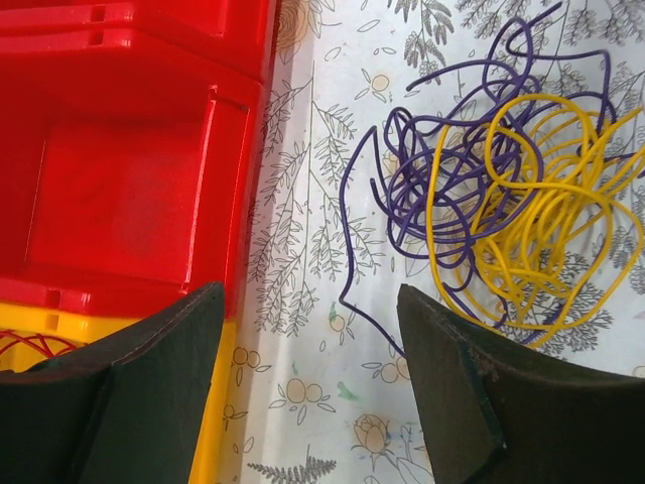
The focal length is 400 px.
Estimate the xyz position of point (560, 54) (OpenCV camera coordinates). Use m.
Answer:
(0.122, -0.095, 0.194)

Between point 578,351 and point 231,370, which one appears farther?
point 231,370

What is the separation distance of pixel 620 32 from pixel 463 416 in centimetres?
20.8

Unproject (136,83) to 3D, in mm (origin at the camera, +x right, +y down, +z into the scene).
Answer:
(-88, -80, 194)

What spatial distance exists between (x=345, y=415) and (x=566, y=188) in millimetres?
147

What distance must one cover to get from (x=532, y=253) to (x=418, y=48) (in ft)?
0.405

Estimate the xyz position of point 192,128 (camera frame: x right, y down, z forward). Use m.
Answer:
(-0.074, -0.071, 0.239)

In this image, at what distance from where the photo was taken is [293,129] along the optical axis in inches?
8.88

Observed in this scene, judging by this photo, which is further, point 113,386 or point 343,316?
point 343,316

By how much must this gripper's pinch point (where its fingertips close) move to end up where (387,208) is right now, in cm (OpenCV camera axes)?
(3.9, -3.7, 5.3)

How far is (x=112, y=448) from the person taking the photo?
6.9 centimetres

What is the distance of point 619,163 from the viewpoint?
18.3 cm

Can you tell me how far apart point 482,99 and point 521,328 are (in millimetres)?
116

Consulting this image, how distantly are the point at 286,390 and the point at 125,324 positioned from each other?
3.63 inches

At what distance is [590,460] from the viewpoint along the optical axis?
0.171 feet

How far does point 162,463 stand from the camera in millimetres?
91

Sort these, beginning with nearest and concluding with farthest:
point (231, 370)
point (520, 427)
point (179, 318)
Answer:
1. point (520, 427)
2. point (179, 318)
3. point (231, 370)

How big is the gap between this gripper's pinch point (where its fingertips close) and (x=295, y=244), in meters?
0.073

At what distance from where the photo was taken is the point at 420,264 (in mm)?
202

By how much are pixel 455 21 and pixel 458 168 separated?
0.083 m

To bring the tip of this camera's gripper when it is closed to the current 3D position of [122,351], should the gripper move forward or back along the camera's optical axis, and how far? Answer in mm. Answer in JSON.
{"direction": "back", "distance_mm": 67}

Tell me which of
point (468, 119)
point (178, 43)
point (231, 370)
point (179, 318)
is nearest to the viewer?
point (179, 318)

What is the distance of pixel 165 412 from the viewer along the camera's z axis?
92mm

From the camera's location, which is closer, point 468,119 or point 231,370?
point 468,119

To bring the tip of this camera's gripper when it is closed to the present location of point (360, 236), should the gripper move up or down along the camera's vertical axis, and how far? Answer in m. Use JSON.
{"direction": "up", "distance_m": 0.023}

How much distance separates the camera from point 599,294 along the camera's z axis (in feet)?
0.593

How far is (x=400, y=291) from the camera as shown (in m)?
0.147
